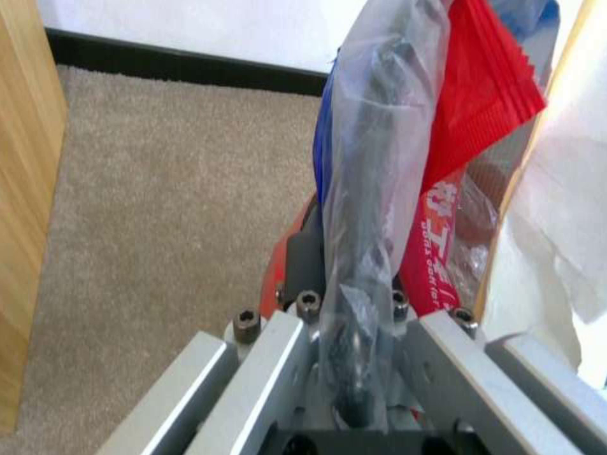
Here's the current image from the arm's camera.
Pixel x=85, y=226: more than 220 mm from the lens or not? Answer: Yes
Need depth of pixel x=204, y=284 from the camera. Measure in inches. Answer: Approx. 19.0 in
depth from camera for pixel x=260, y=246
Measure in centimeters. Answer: Approx. 54.2 cm
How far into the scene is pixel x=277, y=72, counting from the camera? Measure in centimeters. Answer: Approx. 69.7 cm
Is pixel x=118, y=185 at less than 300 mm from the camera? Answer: No
